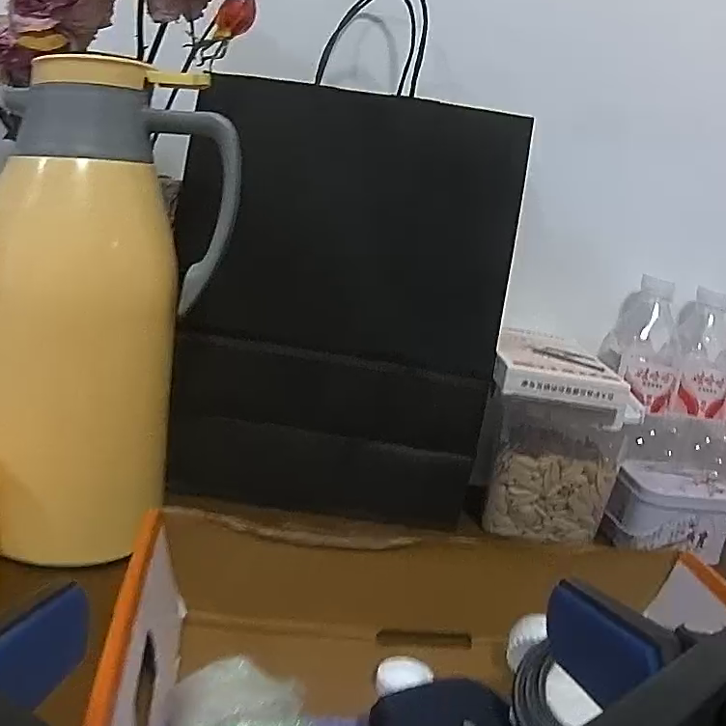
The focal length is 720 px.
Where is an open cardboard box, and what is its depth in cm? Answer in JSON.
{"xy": [304, 564], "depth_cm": 39.5}
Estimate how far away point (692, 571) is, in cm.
40.0
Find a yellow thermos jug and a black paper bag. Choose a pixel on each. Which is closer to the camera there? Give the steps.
Yellow thermos jug: pixel (77, 343), depth ≈ 39.9 cm
Black paper bag: pixel (352, 303), depth ≈ 53.8 cm
Compare the depths: 39.9 < 53.8
Closer to the camera: yellow thermos jug
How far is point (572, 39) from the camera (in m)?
0.569
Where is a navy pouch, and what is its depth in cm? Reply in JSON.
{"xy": [440, 719], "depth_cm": 29.2}
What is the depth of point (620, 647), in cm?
10.8
